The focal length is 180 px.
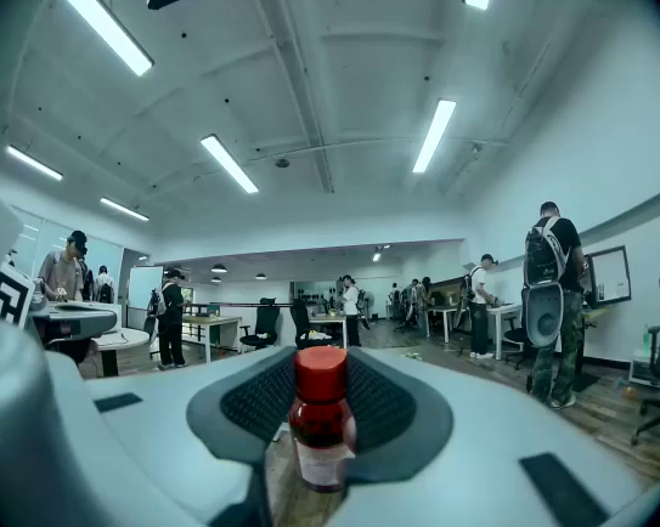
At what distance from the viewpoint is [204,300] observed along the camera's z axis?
5.979 m

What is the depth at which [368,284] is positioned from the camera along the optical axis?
5776mm

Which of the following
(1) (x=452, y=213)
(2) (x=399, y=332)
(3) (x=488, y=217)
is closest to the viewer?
(3) (x=488, y=217)

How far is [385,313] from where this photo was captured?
5.598 metres

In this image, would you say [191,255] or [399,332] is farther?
[399,332]

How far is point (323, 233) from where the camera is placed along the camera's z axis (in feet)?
12.209

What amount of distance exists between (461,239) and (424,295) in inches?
74.19

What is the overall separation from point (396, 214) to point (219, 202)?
4.336 metres

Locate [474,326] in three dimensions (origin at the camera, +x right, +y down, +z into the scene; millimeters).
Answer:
(2477, 1080, 2608)

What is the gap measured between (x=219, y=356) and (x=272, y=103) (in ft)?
14.128

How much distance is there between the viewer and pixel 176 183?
3.257 m

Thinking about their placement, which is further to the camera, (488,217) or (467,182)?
(467,182)

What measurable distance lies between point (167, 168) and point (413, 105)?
4.548 meters

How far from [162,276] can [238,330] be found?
71.91 inches

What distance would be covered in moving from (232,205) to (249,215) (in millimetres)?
627

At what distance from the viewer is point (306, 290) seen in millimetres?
5833

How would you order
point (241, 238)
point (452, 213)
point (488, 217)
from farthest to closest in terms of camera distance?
point (241, 238)
point (452, 213)
point (488, 217)

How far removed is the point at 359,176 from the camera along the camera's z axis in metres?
3.502

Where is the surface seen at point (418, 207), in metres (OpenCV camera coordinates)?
(1.873, -1.184, 3.568)

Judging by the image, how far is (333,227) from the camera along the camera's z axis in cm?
372.0

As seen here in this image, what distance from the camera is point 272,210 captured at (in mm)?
3961

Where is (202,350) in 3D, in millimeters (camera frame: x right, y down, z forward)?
(-2759, 1907, 3300)

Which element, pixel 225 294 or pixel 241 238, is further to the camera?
pixel 225 294
